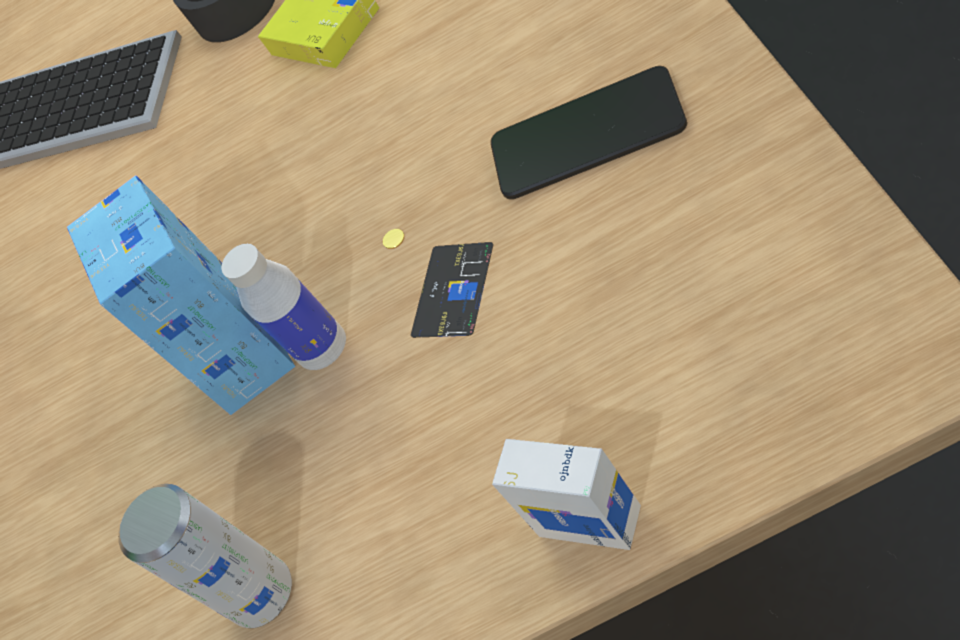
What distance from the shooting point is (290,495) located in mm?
876

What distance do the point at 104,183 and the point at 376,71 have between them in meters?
0.303

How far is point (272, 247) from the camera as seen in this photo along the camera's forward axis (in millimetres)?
1028

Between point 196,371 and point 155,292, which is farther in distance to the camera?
point 196,371

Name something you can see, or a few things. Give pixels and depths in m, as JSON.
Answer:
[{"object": "box", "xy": [175, 296], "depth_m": 0.841}, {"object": "can", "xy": [204, 556], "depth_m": 0.745}]

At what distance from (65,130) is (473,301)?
560 millimetres

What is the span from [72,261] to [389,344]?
0.391 m

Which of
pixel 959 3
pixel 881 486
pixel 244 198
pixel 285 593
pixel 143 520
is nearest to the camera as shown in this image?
pixel 143 520

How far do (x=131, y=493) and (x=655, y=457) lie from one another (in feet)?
1.406

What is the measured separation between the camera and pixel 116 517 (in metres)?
0.931

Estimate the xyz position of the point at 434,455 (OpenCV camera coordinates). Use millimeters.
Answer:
(-33, 97, 844)

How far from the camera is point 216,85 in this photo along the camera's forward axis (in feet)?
3.903

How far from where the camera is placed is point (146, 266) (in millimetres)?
815

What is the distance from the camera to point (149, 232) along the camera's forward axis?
0.834m

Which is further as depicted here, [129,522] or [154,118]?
[154,118]

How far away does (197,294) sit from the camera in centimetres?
84.9

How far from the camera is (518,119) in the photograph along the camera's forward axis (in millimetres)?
994

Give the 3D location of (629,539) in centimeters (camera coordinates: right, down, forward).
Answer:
(9.4, 13.9, 74.4)
